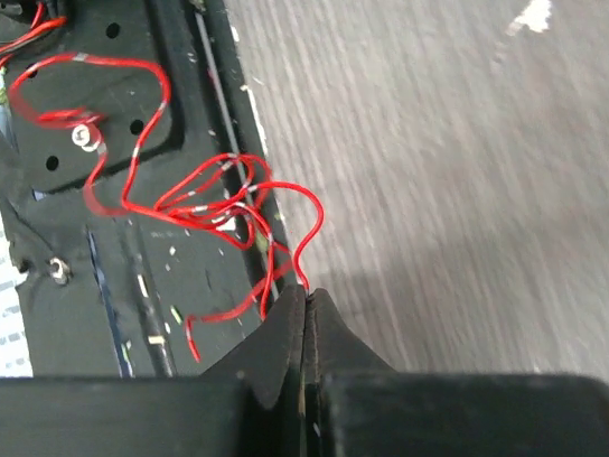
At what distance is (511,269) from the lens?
5.96 inches

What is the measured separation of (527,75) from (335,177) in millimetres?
70

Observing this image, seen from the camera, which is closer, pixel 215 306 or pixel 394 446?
pixel 394 446

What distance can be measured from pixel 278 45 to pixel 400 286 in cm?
9.8

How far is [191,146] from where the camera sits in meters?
0.185

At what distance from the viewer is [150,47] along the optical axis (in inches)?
7.30

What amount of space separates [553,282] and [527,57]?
0.236 feet

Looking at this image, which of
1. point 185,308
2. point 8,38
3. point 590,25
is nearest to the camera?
point 590,25

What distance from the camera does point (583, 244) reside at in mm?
146

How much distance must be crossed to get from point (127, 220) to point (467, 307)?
0.130 meters

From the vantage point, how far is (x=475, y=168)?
15.7 cm

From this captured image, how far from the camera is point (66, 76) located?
19.5 cm

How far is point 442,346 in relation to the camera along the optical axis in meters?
0.156

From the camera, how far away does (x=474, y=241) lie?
155 millimetres

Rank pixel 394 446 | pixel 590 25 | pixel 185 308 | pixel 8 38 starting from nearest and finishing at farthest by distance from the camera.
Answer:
pixel 394 446
pixel 590 25
pixel 185 308
pixel 8 38

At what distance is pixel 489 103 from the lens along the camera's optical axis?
0.156m

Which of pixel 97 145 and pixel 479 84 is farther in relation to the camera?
pixel 97 145

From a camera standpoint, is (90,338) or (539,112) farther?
(90,338)

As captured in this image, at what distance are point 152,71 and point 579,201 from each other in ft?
0.510

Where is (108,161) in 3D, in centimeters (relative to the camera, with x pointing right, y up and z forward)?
(-7.5, 2.6, 18.7)

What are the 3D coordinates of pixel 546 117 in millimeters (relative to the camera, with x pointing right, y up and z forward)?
(76, 35, 151)

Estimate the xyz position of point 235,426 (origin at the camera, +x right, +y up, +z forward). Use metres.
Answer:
(-0.005, -0.015, 0.036)

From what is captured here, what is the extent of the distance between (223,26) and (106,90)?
0.169 feet
